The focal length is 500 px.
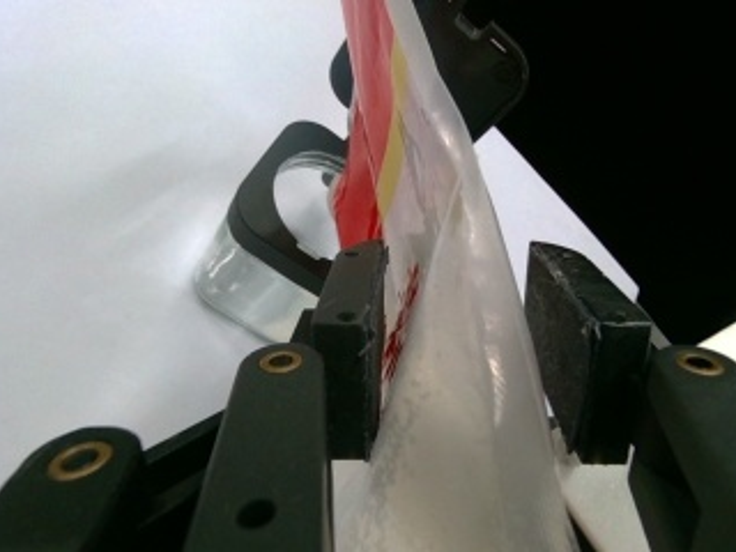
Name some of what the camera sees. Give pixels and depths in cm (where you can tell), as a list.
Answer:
- jar (254, 254): 20.4 cm
- bag (438, 346)

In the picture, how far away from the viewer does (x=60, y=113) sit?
0.875 feet

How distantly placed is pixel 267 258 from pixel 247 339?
0.077 m

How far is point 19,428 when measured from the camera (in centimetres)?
20.6

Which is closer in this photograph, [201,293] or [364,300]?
[364,300]

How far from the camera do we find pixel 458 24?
19.5 centimetres

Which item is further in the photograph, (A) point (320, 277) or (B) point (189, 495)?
(A) point (320, 277)

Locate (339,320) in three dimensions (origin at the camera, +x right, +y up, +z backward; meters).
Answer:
(-0.004, -0.007, -0.080)

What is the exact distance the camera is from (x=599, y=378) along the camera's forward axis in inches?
2.97

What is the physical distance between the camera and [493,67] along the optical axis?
0.656ft

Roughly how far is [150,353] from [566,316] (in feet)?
0.683

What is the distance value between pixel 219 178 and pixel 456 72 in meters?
0.155

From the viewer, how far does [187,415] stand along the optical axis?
0.236 metres

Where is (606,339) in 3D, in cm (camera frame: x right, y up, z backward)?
(3.6, -1.0, -7.4)

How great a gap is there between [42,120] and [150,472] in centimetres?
25.7

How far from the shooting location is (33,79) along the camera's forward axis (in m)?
0.267

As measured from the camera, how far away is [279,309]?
245 mm

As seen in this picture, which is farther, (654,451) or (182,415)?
(182,415)
